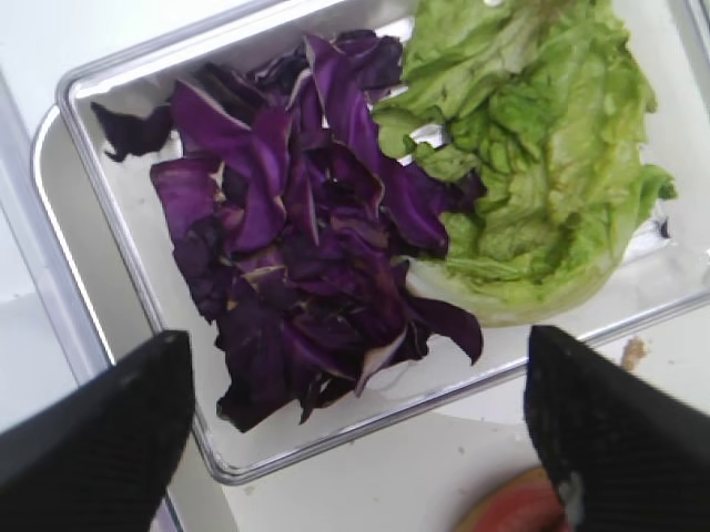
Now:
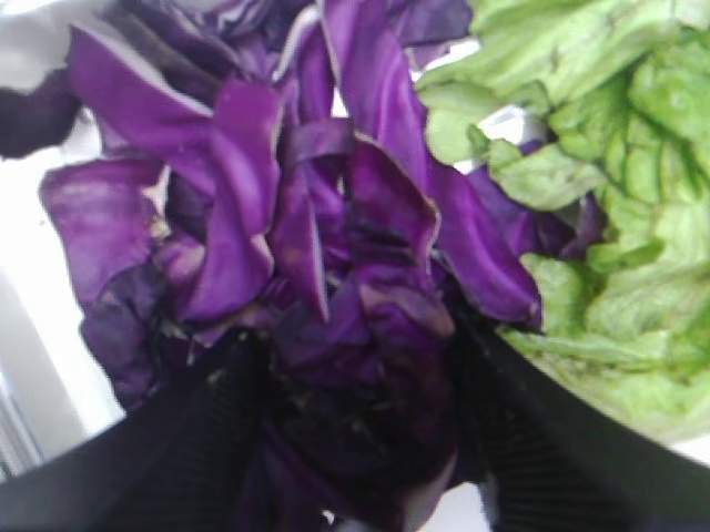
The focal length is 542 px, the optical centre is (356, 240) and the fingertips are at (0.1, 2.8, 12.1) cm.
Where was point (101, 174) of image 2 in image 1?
[185, 165]
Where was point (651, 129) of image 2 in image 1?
[501, 130]
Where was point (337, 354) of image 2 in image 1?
[324, 270]
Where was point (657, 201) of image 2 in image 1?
[509, 172]
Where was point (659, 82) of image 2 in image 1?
[501, 103]
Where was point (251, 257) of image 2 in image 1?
[273, 211]
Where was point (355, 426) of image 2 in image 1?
[338, 318]
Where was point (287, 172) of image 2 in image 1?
[294, 158]
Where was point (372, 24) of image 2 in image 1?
[342, 77]
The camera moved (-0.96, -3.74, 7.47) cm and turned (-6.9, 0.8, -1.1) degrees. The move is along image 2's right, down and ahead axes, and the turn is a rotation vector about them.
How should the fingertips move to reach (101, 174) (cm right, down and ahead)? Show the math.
In image 1: (185, 165)
Lens distortion: small
With the camera's turn undone = (185, 165) rotated by (6.9, -0.8, 1.1) degrees = (174, 93)
Parallax in y = 93 - 174 = -81 px
Pixels from centre = 93 - 240 = -147 px
Depth = (focal length · move down - pixels from centre · move ahead) / parallax = (542 · (-3.74) - (-147) · 7.47) / (-81) = (-2027.08 - (-1098.09)) / (-81) = -928.99 / (-81) = 11.5 cm
Right of the camera = (x - centre x) · depth / focal length = (101 - 356) · 11.5 / 542 = -5.4 cm
Down from the camera = (y - centre y) · depth / focal length = (174 - 240) · 11.5 / 542 = -1.4 cm
Offset = (right, down, depth) - fingertips = (-5.4, -1.4, 11.5) - (0.1, 2.8, 12.1) = (-5.5, -4.2, -0.6) cm
Between the fingers? no
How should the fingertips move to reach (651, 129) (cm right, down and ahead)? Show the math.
In image 1: (501, 130)
Lens distortion: small
With the camera's turn undone = (501, 130) rotated by (6.9, -0.8, 1.1) degrees = (500, 63)
Parallax in x = 500 - 651 = -151 px
Pixels from centre = 500 - 356 = 144 px
Depth = (focal length · move right - pixels from centre · move ahead) / parallax = (542 · (-0.96) - 144 · 7.47) / (-151) = (-520.32 - 1075.68) / (-151) = -1596 / (-151) = 10.6 cm
Right of the camera = (x - centre x) · depth / focal length = (651 - 356) · 10.6 / 542 = 5.8 cm
Down from the camera = (y - centre y) · depth / focal length = (129 - 240) · 10.6 / 542 = -2.2 cm
Offset = (right, down, depth) - fingertips = (5.8, -2.2, 10.6) - (0.1, 2.8, 12.1) = (5.7, -5.0, -1.5) cm
Between the fingers? no
